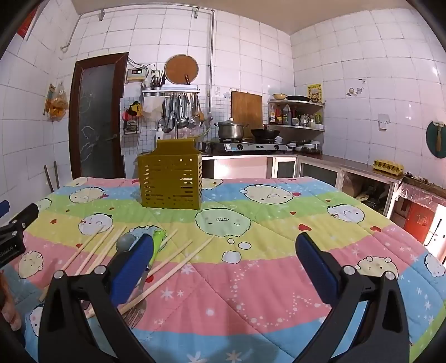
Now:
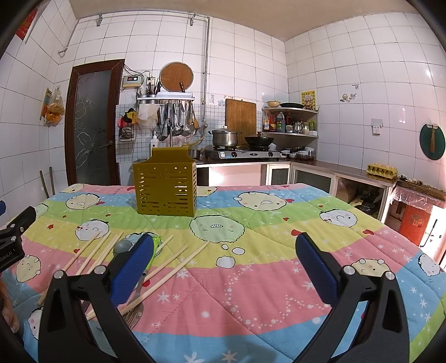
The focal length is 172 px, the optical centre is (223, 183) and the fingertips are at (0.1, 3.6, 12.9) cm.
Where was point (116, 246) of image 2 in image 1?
[119, 241]
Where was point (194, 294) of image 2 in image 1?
[198, 291]
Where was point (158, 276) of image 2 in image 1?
[162, 272]
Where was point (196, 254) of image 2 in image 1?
[201, 249]
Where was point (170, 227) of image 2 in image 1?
[175, 220]
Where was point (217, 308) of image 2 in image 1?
[222, 305]
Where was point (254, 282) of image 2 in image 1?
[261, 279]
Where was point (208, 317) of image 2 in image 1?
[213, 315]
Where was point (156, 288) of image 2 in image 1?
[159, 284]
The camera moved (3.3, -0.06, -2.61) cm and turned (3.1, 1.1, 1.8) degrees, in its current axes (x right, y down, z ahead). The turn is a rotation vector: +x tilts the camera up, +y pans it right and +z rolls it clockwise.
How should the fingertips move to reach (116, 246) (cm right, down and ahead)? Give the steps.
Match in image 1: (119, 241)
Lens distortion: too large to triangulate
Depth by eye ≈ 24.1 cm
Right of the camera ≈ -18.6 cm
Down from the camera ≈ 11.0 cm
Offset = (right, down, depth) − fingertips = (-18.6, 11.0, 24.1) − (0.1, 3.6, 12.9) = (-18.7, 7.4, 11.2) cm
Between the fingers? no
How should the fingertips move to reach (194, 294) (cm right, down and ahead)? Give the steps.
Match in image 1: (198, 291)
Lens distortion: too large to triangulate
Depth by eye ≈ 17.8 cm
Right of the camera ≈ -3.6 cm
Down from the camera ≈ 13.7 cm
Offset = (right, down, depth) − fingertips = (-3.6, 13.7, 17.8) − (0.1, 3.6, 12.9) = (-3.7, 10.1, 4.9) cm
Between the fingers? no
